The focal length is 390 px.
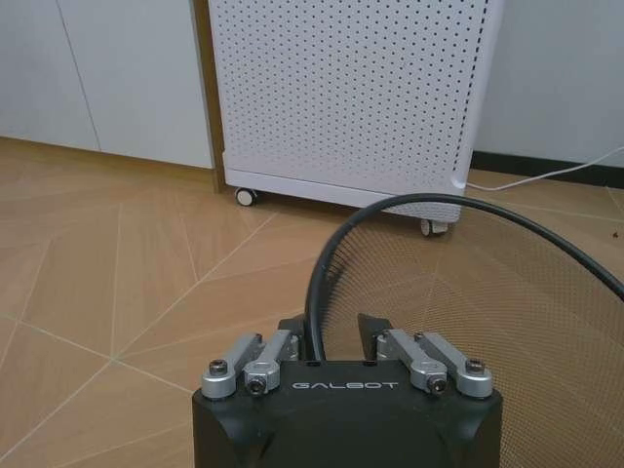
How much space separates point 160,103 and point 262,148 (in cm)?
30.5

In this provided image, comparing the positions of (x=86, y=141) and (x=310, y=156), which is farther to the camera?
(x=86, y=141)

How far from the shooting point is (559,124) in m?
1.08

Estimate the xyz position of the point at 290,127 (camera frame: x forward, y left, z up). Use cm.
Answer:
(82.3, 4.9, 24.0)

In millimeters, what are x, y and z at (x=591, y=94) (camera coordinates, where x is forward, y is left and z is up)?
(1019, -745, 388)

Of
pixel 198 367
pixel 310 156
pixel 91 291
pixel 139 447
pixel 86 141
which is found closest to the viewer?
pixel 139 447

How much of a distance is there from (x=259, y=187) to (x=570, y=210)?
0.79m

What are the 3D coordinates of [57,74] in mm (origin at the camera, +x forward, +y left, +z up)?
(1018, 684, 440)

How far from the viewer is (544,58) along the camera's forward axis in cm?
102.0

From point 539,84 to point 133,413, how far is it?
1.21 metres

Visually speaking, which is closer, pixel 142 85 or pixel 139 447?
pixel 139 447

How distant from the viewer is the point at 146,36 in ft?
2.87

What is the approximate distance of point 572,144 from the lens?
1088 millimetres

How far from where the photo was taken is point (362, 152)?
78.8 centimetres

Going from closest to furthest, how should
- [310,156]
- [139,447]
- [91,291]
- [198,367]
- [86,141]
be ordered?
[139,447] < [198,367] < [91,291] < [310,156] < [86,141]

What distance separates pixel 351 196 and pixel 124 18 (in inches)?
25.99

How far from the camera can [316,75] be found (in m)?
0.75

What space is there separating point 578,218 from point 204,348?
3.001ft

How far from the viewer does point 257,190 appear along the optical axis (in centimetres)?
98.5

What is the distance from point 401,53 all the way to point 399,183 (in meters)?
0.24

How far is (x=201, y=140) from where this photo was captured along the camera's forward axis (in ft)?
3.15

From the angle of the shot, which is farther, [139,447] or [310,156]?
[310,156]

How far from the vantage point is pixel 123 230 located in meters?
0.86
